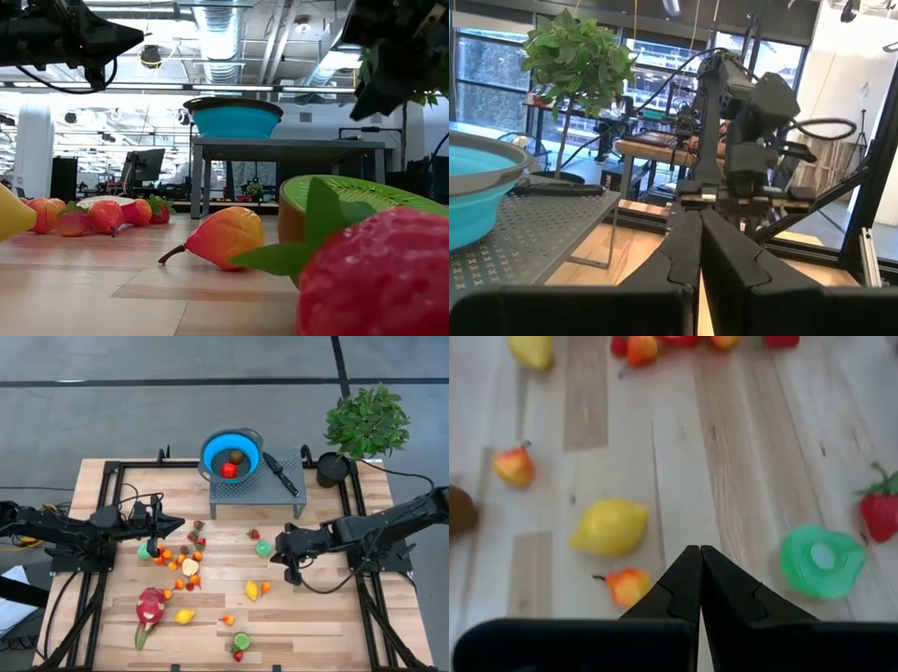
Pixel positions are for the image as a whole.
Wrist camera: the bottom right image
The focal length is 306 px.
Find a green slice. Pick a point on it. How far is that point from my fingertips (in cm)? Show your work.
Where the fingertips would meet: at (701, 557), depth ≈ 10.9 cm
Green slice: at (822, 559), depth ≈ 19.5 cm
Ahead = object depth - fingertip depth = 19.5 - 10.9 = 8.6 cm
Right of the fingertips ≈ 8.7 cm
Down from the fingertips ≈ 1.6 cm
Distance = √(ahead² + right² + down²) = √(8.6² + 8.7² + 1.6²) = 12.3 cm
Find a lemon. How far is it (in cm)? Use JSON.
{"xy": [609, 527], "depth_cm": 21.6}
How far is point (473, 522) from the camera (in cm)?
27.8
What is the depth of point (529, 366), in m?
0.320
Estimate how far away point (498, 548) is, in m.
0.265
